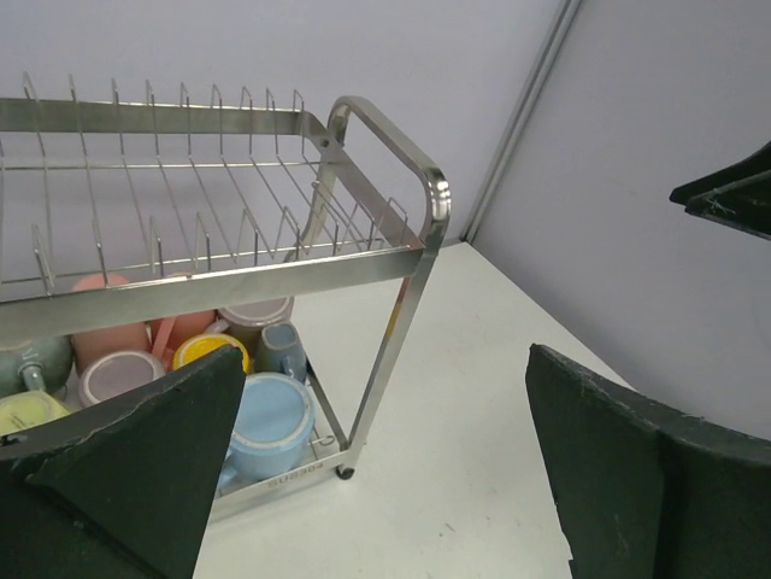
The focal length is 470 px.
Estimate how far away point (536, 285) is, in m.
1.026
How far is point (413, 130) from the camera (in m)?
0.810
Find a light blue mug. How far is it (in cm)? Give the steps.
Position in the image: (277, 410)
Endpoints: (258, 480), (286, 377)
Size in pixels = sqrt((286 - 258)**2 + (480 - 377)**2) = 107 px
Actual size ~ 11.3 cm
Depth = focal length * actual size / size in pixels = 470 * 11.3 / 107 = 49.6 cm
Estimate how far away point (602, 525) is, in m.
0.095
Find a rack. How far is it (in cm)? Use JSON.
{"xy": [148, 189], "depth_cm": 60.6}
